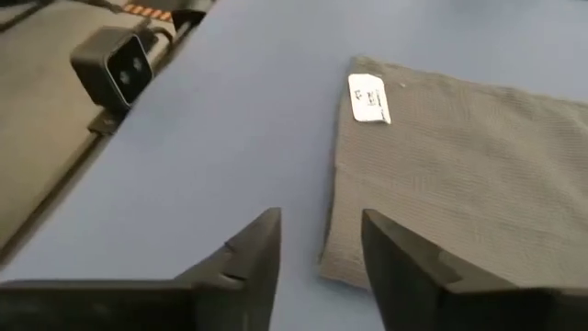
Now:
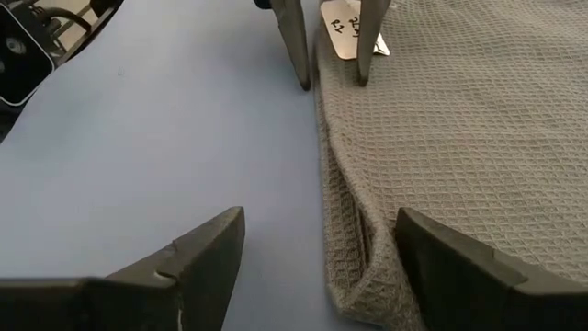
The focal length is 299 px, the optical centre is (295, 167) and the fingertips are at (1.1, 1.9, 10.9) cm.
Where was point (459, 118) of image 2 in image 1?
[419, 184]
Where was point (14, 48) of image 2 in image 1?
[136, 64]
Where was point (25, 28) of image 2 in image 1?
[143, 50]
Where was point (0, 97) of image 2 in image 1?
[122, 99]
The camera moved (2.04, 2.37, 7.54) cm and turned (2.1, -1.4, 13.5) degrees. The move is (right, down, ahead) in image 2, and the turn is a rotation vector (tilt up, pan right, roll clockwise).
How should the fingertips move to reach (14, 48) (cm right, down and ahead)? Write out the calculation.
Same point in image 1: (136, 64)
Lens distortion: small
Without the rotation = (136, 64) rotated by (-2.1, 1.4, -13.5) degrees = (129, 115)
Parallax in x = 129 - 14 = 115 px
Pixels from centre = 129 - 295 = -166 px
Depth = (focal length * move right - pixels from centre * move ahead) / parallax = (299 * 2.04 - (-166) * 7.54) / 115 = (609.96 - (-1251.64)) / 115 = 1861.6 / 115 = 16.2 cm
Right of the camera: about -15.4 cm
Down from the camera: about -6.5 cm
Offset = (right, down, depth) - fingertips = (-15.4, -6.5, 16.2) - (1.1, 1.9, 10.9) = (-16.5, -8.4, 5.3) cm
Between the fingers? no
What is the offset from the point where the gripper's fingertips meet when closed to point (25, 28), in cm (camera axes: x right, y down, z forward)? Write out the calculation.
Same point in image 1: (143, 50)
Lens distortion: small
Without the rotation = (143, 50) rotated by (-2.1, 1.4, -13.5) degrees = (132, 100)
Parallax in x = 132 - 25 = 107 px
Pixels from centre = 132 - 295 = -163 px
Depth = (focal length * move right - pixels from centre * move ahead) / parallax = (299 * 2.04 - (-163) * 7.54) / 107 = (609.96 - (-1229.02)) / 107 = 1838.98 / 107 = 17.2 cm
Right of the camera: about -15.7 cm
Down from the camera: about -8.0 cm
Offset = (right, down, depth) - fingertips = (-15.7, -8.0, 17.2) - (1.1, 1.9, 10.9) = (-16.8, -9.9, 6.3) cm
Between the fingers? no
